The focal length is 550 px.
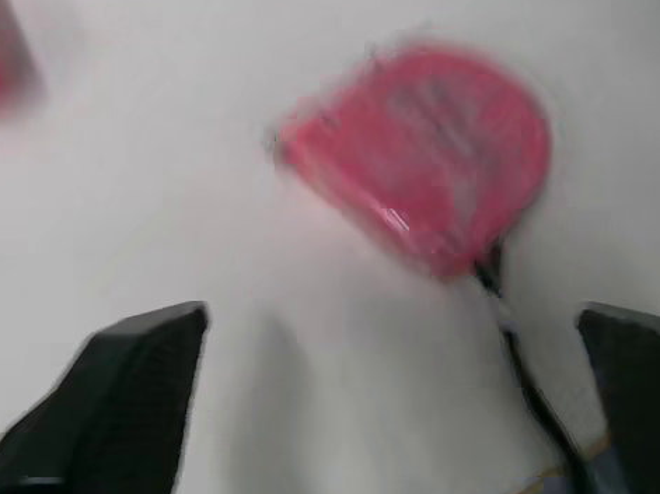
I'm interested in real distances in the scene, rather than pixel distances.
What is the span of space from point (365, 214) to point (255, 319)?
0.121 ft

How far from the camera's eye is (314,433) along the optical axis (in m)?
0.123

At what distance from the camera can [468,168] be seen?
0.136m

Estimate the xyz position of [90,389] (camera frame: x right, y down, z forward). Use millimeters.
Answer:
(-28, 17, 64)

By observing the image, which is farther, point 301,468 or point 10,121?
point 10,121

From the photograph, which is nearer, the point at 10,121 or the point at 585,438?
the point at 585,438

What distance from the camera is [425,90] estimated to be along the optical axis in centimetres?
14.5

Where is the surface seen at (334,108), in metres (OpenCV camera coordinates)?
(0.001, -0.035, 0.142)

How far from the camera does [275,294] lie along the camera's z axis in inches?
5.37

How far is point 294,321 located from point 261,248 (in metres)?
0.021

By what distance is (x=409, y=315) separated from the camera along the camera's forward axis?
136 millimetres

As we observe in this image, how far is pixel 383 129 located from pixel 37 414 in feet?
0.337

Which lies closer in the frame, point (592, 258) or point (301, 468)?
point (301, 468)

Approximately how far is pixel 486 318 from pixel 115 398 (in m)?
0.097

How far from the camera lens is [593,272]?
14.2 centimetres

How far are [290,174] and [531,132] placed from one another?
0.210 feet

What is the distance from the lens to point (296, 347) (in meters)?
0.131

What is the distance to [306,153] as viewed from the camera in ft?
0.456

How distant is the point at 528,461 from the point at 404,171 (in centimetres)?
7.4

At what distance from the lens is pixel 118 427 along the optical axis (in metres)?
0.064

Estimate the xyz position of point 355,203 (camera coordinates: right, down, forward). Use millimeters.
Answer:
(6, -11, 136)
